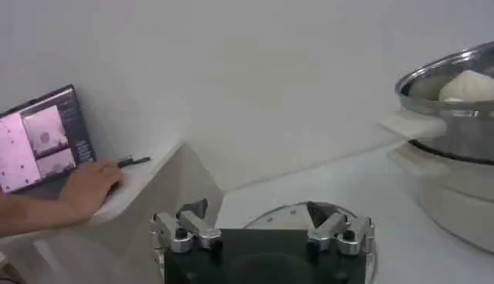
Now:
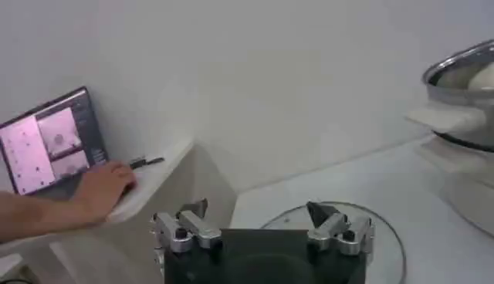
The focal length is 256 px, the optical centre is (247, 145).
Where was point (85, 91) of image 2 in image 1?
[72, 89]
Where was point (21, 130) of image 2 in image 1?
[5, 127]
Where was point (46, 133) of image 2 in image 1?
[32, 131]
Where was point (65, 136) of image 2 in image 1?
[51, 134]
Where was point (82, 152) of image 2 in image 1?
[68, 150]
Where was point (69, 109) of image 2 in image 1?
[55, 107]
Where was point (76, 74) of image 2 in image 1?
[63, 72]
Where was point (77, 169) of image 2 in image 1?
[63, 167]
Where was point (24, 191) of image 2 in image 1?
[8, 188]
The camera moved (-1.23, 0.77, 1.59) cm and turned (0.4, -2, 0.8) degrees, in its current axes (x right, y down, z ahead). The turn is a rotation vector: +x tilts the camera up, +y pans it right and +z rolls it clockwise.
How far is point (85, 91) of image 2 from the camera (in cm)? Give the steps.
Match in image 1: (72, 89)
Lens distortion: small
Without the rotation = (72, 89) rotated by (-0.4, 2, -0.8) degrees = (84, 94)
Shift in y = 94 − 91 = 3 px, too small to triangulate
Estimated depth ≈ 71.2 cm
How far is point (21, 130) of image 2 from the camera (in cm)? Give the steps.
Match in image 1: (5, 127)
Lens distortion: small
Without the rotation = (5, 127) rotated by (-0.4, 2, -0.8) degrees = (21, 133)
Shift in y = 133 − 130 = 3 px, too small to triangulate
Estimated depth ≈ 77.6 cm
